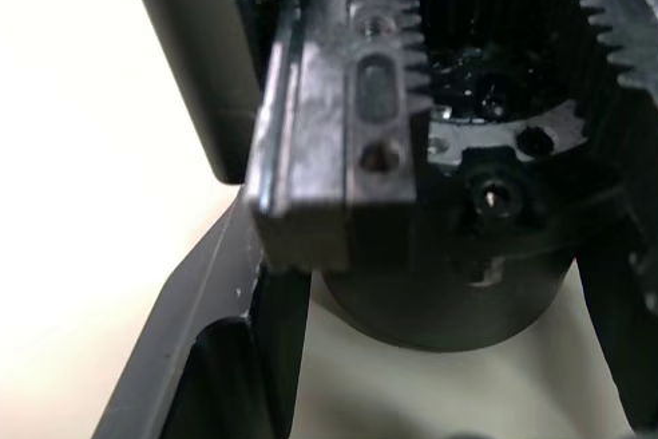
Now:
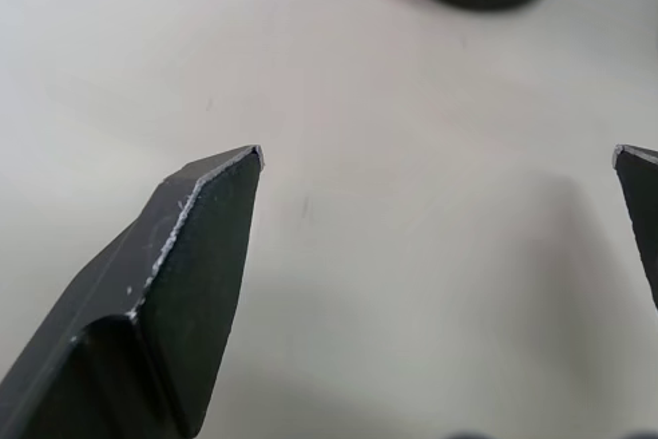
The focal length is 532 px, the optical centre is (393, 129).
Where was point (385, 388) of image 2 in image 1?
out of view
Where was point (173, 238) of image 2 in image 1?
on the gripper
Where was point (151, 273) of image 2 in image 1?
on the gripper
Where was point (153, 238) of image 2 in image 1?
on the gripper
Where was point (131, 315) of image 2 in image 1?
on the gripper
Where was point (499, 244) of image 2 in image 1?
out of view
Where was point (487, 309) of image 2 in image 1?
out of view
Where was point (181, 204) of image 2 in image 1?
on the gripper
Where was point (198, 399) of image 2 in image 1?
on the gripper
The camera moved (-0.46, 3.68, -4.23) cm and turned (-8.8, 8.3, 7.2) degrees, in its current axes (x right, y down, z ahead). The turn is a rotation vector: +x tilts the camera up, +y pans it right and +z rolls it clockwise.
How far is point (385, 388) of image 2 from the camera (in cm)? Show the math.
In image 1: out of view, so can't triangulate
Depth ≈ 8.6 cm
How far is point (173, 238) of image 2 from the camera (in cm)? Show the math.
In image 1: it moves with the camera, so can't triangulate
Depth ≈ 6.5 cm
